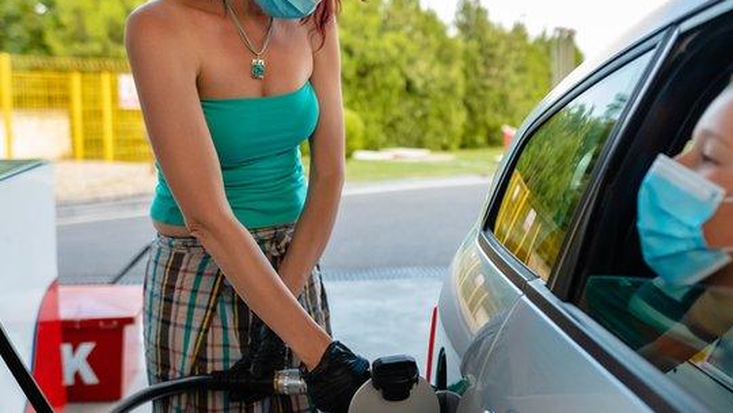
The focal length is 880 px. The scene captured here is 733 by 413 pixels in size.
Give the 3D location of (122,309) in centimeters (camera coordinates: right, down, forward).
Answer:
(-104, 44, 385)

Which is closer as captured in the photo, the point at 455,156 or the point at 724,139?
the point at 724,139

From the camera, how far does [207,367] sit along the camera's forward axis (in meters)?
1.78

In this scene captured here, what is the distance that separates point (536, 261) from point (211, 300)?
676mm

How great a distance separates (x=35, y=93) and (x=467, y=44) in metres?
9.95

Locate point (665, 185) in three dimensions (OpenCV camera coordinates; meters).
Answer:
(0.37, -0.03, 1.06)

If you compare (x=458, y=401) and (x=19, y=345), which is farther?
(x=19, y=345)

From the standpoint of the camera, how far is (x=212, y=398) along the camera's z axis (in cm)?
179

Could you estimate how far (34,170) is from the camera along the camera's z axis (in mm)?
3240

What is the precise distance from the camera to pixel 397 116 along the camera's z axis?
64.5 ft

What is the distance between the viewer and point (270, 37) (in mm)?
1722

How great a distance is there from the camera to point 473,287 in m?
1.69

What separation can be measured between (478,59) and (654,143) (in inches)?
816

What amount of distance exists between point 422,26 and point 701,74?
63.5ft

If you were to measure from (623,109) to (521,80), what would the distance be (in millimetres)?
21576

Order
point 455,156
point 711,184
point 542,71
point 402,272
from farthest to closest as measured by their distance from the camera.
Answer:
point 542,71 → point 455,156 → point 402,272 → point 711,184

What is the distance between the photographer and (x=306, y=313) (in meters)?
1.59

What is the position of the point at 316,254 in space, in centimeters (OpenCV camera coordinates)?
(-10, 10, 186)

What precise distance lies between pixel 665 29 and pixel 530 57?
22.9 m

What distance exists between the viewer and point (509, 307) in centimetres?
140

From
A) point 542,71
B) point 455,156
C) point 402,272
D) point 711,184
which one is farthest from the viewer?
point 542,71

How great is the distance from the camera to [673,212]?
104 cm

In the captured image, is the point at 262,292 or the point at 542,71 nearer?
the point at 262,292
